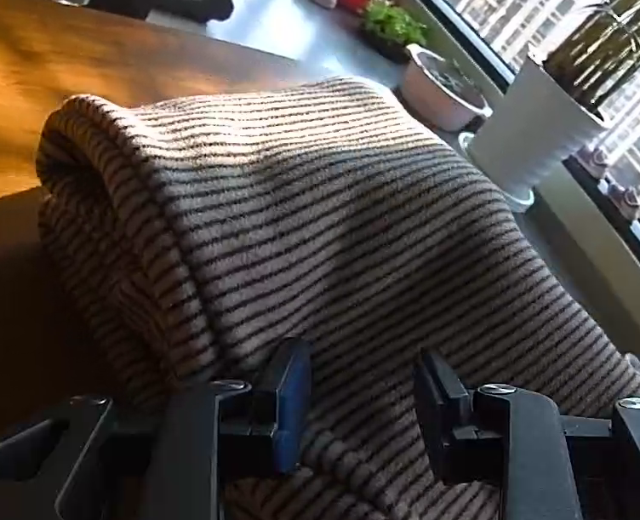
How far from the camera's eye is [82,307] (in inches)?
6.98

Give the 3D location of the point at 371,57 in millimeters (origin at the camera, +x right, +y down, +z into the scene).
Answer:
(183, -730, 2218)

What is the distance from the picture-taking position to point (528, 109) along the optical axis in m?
1.728

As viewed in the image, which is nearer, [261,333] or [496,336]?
[261,333]

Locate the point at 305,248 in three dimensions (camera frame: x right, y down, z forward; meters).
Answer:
(-0.003, -0.003, 0.153)

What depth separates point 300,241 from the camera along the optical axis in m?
0.153

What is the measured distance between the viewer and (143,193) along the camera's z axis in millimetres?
135

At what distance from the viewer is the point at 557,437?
82mm

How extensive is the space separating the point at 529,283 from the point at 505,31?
246.5cm

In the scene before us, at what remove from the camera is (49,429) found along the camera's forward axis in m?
0.091

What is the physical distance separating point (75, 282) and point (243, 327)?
69 millimetres

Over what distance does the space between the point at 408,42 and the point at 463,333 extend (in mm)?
2294

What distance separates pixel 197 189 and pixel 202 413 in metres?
0.062

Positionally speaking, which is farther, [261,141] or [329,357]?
[261,141]

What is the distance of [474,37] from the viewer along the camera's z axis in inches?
93.32

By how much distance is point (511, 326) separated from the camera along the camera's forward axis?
0.167 m

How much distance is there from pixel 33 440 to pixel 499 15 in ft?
8.577

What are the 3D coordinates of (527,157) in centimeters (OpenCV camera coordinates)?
(61.0, -29.7, 179.2)

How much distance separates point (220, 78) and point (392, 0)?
2.520 metres

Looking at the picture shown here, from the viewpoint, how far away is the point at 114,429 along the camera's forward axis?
0.318 feet
